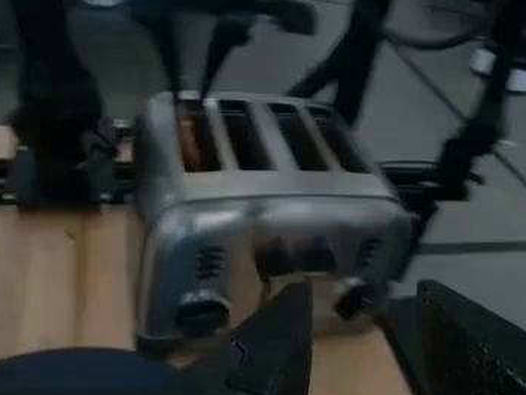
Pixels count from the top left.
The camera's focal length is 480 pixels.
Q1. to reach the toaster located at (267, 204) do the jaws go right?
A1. nope

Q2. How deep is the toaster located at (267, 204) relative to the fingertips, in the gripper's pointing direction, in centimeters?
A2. 30.9 cm

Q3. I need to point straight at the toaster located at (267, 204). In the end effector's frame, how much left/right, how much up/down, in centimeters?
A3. left: 6.6 cm / down: 7.6 cm

